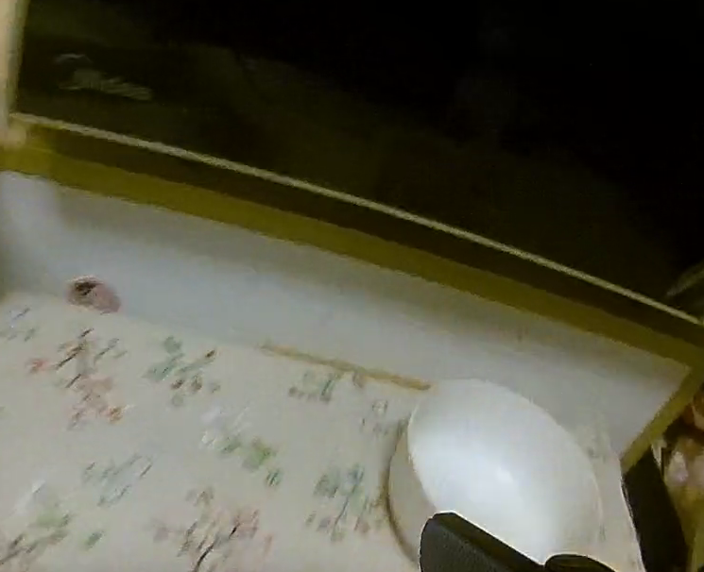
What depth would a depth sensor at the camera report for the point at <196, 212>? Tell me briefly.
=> Measured from the camera, the point at <196, 212> is 359mm away.
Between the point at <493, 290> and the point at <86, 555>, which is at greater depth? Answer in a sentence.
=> Checking the point at <493, 290> against the point at <86, 555>, the farther from the camera turns out to be the point at <493, 290>.
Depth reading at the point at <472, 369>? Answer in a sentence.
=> The camera sees the point at <472, 369> at a depth of 434mm.
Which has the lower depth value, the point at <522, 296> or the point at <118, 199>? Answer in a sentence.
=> For the point at <522, 296> versus the point at <118, 199>, closer to the camera is the point at <118, 199>.
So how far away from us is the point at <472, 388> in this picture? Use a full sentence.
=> The camera's distance to the point at <472, 388> comes out to 357mm.
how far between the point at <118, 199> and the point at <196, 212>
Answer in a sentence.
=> The direct distance between the point at <118, 199> and the point at <196, 212> works out to 41mm.
